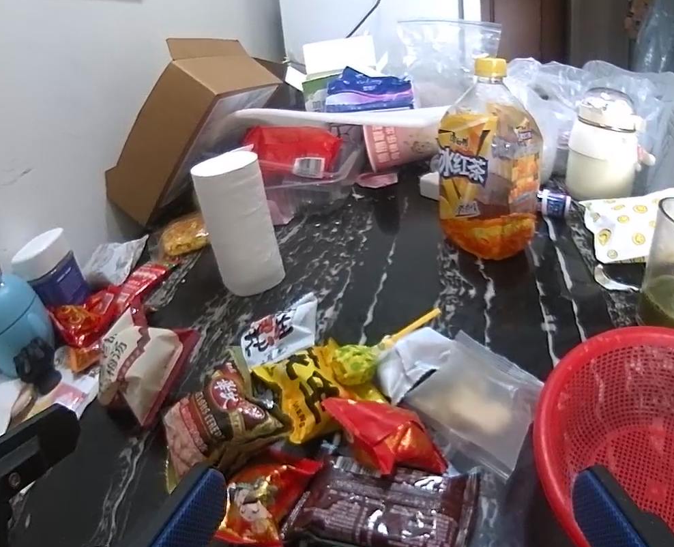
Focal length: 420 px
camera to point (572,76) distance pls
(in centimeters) about 68.6 cm
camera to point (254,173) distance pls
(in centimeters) about 36.6 cm
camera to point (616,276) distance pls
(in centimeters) about 35.3 cm
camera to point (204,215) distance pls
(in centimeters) about 38.9 cm
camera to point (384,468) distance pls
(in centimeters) about 19.1 cm
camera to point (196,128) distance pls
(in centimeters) about 49.6 cm
